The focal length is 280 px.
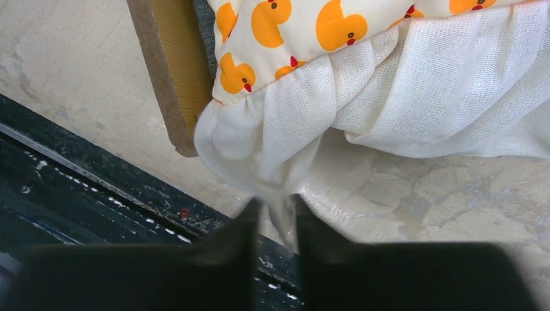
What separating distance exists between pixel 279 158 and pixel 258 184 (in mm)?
23

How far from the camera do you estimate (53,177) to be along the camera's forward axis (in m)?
0.255

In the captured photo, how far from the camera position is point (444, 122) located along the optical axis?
109 mm

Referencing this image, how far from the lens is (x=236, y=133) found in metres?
0.116

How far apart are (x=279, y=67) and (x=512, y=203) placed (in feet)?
0.753

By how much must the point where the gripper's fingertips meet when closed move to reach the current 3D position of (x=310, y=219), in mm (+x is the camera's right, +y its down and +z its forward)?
(14, -3, -39)

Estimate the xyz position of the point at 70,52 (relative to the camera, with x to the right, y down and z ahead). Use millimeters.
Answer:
(-173, -88, 230)

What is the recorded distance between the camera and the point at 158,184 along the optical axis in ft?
0.818

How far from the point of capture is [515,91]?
0.108 metres

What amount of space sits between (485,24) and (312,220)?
3.48 inches

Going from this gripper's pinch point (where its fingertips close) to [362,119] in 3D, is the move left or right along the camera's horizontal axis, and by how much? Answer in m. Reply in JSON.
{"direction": "right", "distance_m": 0.034}

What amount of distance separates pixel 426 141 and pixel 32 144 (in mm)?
317

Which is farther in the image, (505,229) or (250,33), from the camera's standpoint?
(505,229)

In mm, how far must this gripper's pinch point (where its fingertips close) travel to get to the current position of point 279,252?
119

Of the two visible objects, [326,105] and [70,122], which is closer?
[326,105]

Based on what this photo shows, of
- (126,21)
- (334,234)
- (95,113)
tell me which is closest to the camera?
(334,234)

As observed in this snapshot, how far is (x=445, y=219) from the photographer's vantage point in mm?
229

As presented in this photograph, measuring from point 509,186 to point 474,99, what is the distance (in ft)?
0.527

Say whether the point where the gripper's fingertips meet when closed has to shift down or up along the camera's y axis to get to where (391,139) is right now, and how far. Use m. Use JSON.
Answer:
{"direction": "up", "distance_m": 0.034}

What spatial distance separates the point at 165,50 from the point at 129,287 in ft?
0.342

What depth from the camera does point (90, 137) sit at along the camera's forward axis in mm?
246

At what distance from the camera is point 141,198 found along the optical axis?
0.835 ft

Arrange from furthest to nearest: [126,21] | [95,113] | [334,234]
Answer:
[95,113], [126,21], [334,234]

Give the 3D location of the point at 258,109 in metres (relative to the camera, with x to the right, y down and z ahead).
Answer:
(-0.008, -0.019, 0.109)

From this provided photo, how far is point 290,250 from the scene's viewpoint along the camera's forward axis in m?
0.251

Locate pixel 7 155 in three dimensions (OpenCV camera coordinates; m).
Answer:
(-0.250, -0.003, 0.255)
